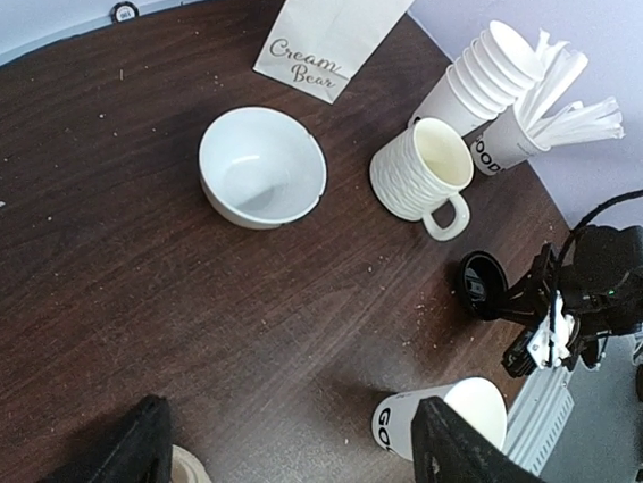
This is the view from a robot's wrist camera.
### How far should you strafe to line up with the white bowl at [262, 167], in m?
left: 0.031

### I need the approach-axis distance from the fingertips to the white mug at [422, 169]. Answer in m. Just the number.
0.304

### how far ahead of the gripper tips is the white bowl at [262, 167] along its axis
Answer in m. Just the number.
0.309

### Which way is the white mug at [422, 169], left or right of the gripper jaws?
right

